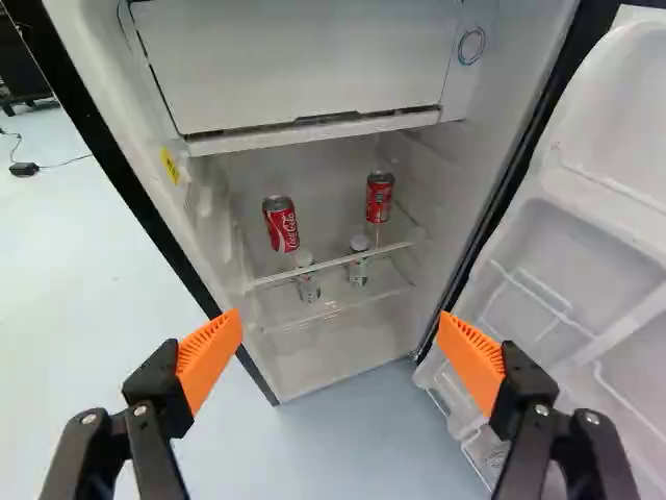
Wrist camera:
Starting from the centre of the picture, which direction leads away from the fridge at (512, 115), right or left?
left
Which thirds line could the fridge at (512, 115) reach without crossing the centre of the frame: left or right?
right
